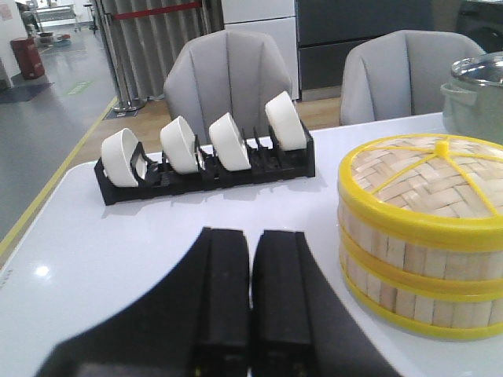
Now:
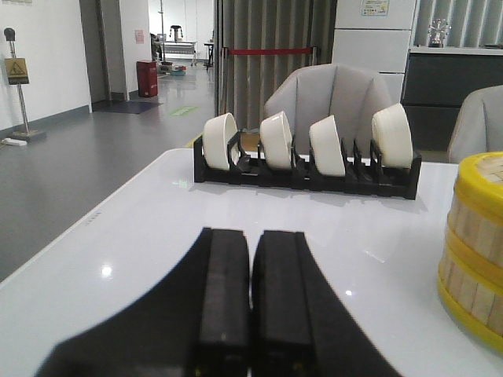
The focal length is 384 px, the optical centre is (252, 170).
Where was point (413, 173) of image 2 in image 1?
[309, 154]
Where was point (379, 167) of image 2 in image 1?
[280, 151]
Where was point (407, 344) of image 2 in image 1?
hidden
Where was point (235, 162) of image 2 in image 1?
[143, 176]
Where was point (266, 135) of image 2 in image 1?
[166, 143]
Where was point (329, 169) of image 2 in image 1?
[235, 165]
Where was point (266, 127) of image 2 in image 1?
[165, 135]
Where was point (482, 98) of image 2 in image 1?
[360, 55]
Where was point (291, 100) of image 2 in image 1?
[190, 76]
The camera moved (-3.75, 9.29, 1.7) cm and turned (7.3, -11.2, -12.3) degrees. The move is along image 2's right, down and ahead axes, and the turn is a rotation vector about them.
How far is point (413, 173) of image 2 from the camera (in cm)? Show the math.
Match in image 1: (309, 154)
Lens distortion: small
Corrected for the turn = (309, 154) rotated by (-7.3, 11.2, 12.3) degrees = (386, 225)
Disparity in y = 225 - 173 = 52 px
Pixels from centre = 225 - 170 = 55 px
Depth = (focal length · move down - pixels from centre · move ahead) / disparity = (384 · 9.29 - 55 · 1.7) / 52 = (3567.36 - 93.5) / 52 = 3473.86 / 52 = 66.8 cm
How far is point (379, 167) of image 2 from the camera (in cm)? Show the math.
Match in image 1: (280, 151)
Lens distortion: small
Corrected for the turn = (280, 151) rotated by (-7.3, 11.2, 12.3) degrees = (355, 215)
Disparity in y = 215 - 167 = 48 px
Pixels from centre = 215 - 170 = 45 px
Depth = (focal length · move down - pixels from centre · move ahead) / disparity = (384 · 9.29 - 45 · 1.7) / 48 = (3567.36 - 76.5) / 48 = 3490.86 / 48 = 72.7 cm
